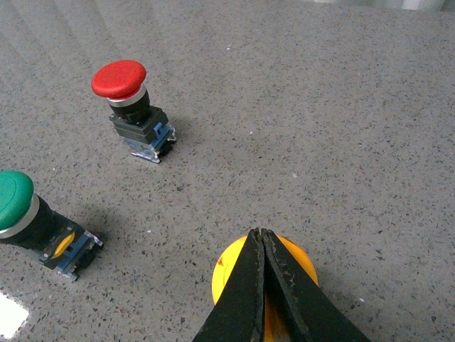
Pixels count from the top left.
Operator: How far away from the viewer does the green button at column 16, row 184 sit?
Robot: 14.7 centimetres
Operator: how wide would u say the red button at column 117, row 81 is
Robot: 3.6 centimetres
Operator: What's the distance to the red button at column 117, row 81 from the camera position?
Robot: 19.2 centimetres
